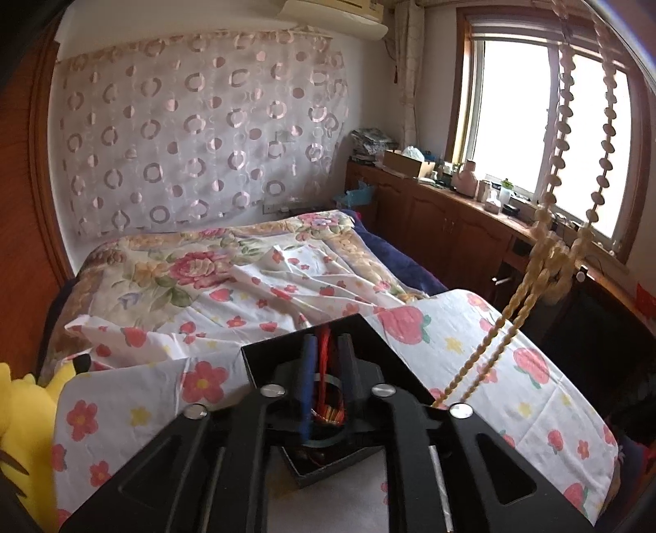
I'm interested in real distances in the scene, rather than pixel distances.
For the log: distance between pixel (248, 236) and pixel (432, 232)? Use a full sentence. The 3D distance between pixel (248, 236) and pixel (432, 232) comes to 1.10 m.
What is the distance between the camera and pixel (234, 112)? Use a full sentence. Looking through the camera, pixel (234, 112) is about 1.41 m away.
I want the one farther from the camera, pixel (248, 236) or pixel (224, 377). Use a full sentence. Of the pair pixel (248, 236) and pixel (224, 377), the one farther out is pixel (248, 236).
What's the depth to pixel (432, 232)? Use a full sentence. From where the picture was taken, pixel (432, 232) is about 1.49 m away.
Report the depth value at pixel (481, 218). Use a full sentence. In this image, the depth of pixel (481, 218) is roughly 1.16 m.
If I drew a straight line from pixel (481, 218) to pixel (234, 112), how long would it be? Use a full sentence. Measured point to point, pixel (481, 218) and pixel (234, 112) are 1.73 m apart.
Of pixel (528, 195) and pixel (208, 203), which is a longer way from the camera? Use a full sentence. Of the two, pixel (528, 195) and pixel (208, 203), the farther is pixel (208, 203).
